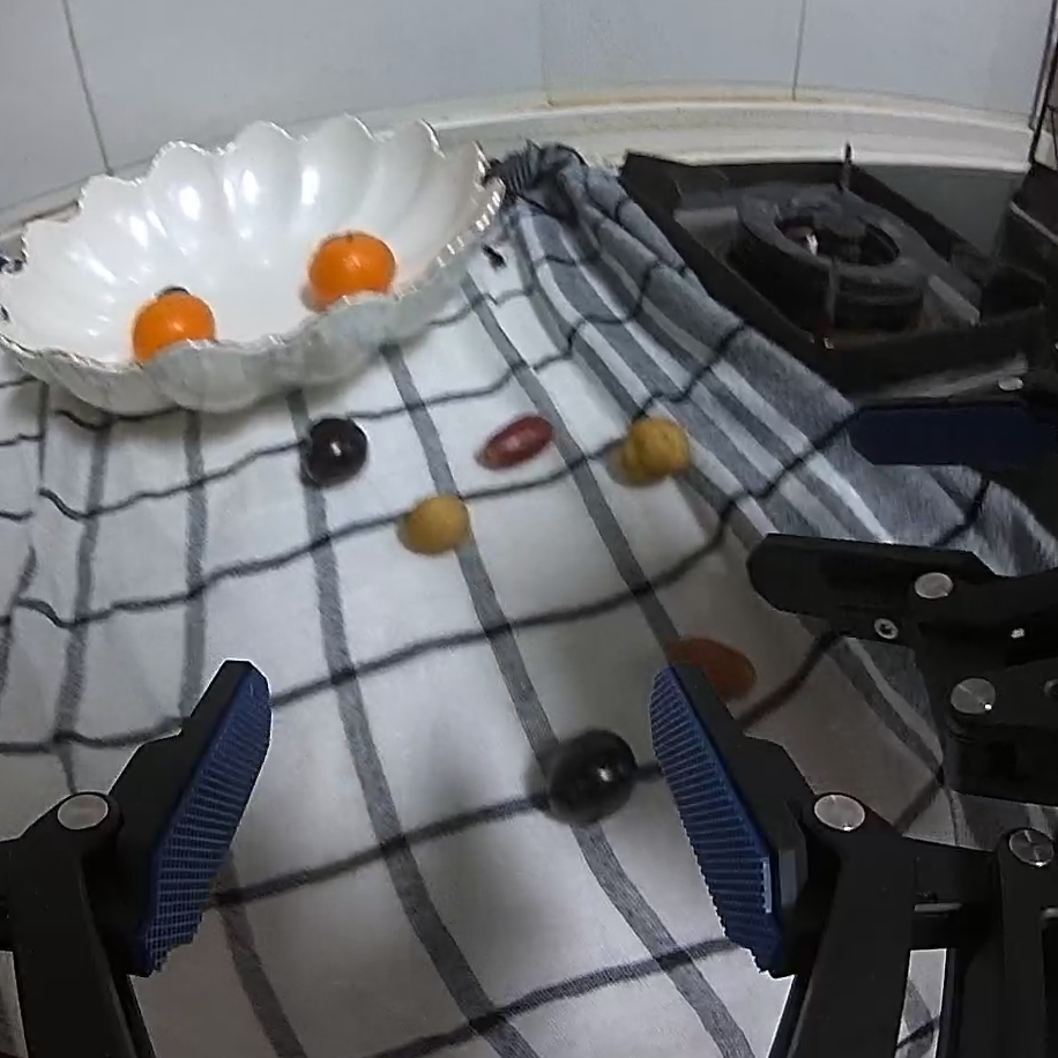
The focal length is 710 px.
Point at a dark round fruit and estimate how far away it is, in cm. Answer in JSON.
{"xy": [335, 452], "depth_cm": 28.3}
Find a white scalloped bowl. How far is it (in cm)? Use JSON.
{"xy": [236, 192], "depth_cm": 44.2}
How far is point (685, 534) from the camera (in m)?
0.265
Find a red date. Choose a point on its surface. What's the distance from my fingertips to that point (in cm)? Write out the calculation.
Where the fingertips would meet: at (457, 672), depth ≈ 13.1 cm
Red date: at (516, 440), depth ≈ 29.0 cm
Forward = object depth - fingertip depth = 29.0 - 13.1 = 15.9 cm
Right of the fingertips ≈ 2.4 cm
Down from the fingertips ≈ -5.4 cm
Distance = √(forward² + right² + down²) = √(15.9² + 2.4² + (-5.4)²) = 17.0 cm
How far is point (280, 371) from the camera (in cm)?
28.4
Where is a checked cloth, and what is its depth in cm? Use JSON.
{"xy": [65, 628], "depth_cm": 24.5}
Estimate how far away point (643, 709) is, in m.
0.218
